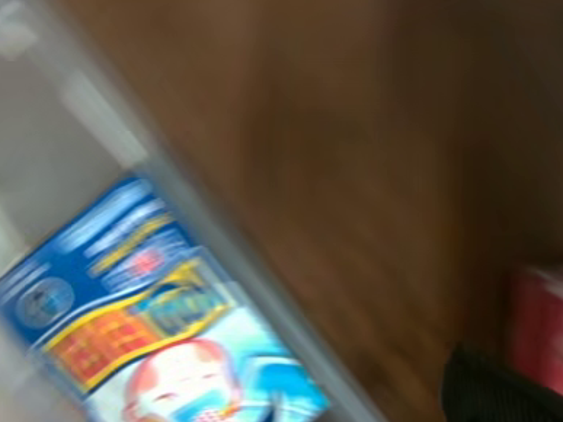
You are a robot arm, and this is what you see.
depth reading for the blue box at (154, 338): 26.9 centimetres
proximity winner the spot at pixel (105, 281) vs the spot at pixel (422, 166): the spot at pixel (105, 281)
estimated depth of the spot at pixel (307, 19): 28.2 centimetres
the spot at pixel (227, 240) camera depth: 28.3 centimetres
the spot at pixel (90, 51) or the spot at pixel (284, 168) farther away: the spot at pixel (284, 168)
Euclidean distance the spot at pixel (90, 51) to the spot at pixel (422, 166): 21.4 centimetres
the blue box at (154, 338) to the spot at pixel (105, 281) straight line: 4.5 centimetres
